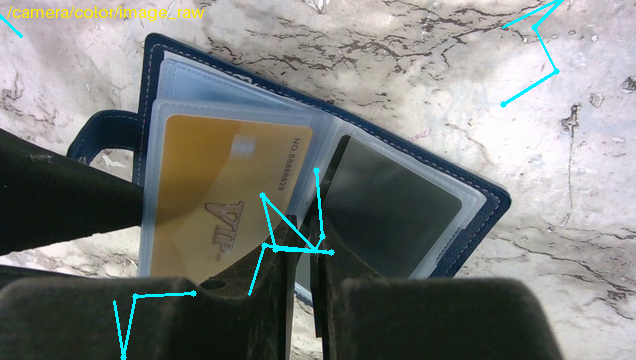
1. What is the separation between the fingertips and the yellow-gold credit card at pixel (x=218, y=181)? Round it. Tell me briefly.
2 inches in a straight line.
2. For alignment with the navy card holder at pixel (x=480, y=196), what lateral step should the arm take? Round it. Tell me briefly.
3 inches to the right, approximately.
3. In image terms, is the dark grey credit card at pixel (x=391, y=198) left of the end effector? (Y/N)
N.
